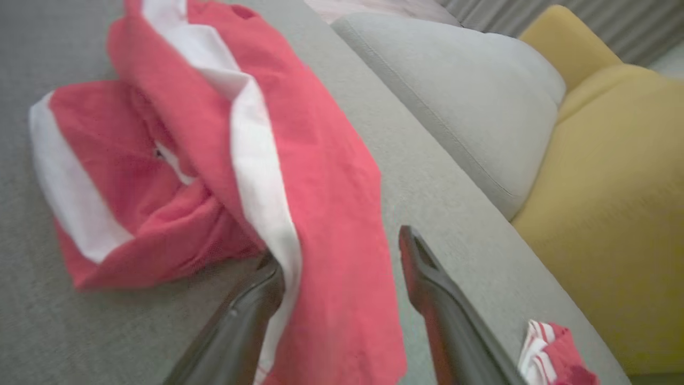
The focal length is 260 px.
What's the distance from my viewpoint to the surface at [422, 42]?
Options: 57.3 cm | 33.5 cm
57.3 cm
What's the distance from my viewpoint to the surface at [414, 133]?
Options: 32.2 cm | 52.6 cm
32.2 cm
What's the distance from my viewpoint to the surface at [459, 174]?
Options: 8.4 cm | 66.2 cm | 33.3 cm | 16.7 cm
33.3 cm
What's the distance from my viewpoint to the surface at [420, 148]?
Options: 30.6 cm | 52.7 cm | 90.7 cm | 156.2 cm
30.6 cm
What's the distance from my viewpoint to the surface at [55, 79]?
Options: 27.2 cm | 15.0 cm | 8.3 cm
15.0 cm
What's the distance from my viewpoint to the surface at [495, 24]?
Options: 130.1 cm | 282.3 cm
282.3 cm
